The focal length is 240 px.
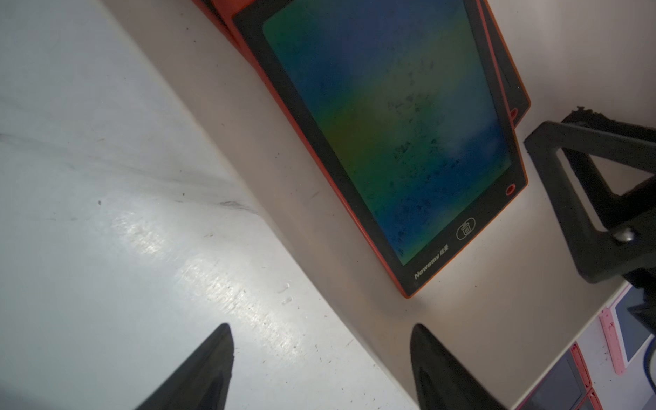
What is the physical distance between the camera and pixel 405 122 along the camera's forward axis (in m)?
0.15

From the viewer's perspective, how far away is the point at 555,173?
13.8cm

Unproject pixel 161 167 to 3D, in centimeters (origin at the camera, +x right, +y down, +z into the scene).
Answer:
(-8.9, -1.9, 12.6)

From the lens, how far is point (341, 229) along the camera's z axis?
0.17 m

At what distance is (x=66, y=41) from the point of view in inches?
4.04

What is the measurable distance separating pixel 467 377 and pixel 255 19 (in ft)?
0.52

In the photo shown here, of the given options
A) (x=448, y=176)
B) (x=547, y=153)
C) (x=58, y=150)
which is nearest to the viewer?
(x=58, y=150)

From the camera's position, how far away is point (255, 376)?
6.74 inches

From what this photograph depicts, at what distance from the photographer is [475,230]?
0.19 metres

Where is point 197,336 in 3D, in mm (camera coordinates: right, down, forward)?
(-84, 79, 151)

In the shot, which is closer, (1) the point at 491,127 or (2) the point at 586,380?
(1) the point at 491,127

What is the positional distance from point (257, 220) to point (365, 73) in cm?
10.4

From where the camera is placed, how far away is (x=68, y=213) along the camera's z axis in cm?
11.6

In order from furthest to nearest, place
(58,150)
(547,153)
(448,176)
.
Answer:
(448,176) → (547,153) → (58,150)

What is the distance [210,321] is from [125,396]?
6.4cm

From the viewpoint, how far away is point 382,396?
0.22 meters

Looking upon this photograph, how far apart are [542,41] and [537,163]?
11.9 centimetres

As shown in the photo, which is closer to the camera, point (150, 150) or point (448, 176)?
point (150, 150)

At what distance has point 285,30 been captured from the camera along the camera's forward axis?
0.384 feet

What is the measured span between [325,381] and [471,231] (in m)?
0.17

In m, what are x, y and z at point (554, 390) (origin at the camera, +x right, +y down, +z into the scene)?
(0.322, 0.247, 0.338)

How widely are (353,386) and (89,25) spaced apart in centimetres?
27.7
